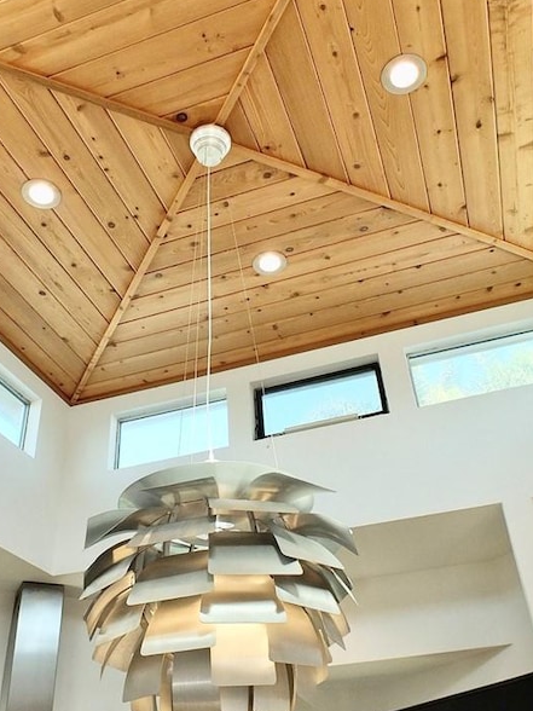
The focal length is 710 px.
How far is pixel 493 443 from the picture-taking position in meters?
3.58

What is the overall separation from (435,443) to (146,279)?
1.75 metres

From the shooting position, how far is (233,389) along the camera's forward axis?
435cm

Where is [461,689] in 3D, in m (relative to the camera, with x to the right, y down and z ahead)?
(1.03, 1.78, 3.87)

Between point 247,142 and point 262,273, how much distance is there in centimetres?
84

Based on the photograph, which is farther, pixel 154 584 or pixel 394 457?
pixel 394 457

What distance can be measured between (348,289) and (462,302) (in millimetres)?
647

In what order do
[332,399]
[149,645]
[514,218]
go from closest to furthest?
[149,645], [514,218], [332,399]

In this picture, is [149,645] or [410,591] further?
[410,591]

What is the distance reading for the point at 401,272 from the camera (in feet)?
12.7

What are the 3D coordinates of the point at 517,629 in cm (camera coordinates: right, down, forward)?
(126, 137, 366)

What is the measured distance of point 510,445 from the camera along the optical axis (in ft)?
11.6

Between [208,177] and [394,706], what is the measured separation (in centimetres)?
317

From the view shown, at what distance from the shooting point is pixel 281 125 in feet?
10.3

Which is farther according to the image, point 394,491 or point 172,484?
point 394,491

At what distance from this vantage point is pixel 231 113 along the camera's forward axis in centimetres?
309

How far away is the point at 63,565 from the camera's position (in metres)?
4.02

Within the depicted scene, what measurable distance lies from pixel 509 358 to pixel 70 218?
242cm

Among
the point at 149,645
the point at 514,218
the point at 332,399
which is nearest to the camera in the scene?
the point at 149,645

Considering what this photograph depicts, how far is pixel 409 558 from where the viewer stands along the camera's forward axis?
155 inches

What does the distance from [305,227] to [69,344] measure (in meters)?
1.59

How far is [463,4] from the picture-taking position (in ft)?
8.72

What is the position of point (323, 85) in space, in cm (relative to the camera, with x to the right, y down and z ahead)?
(23, -112, 295)
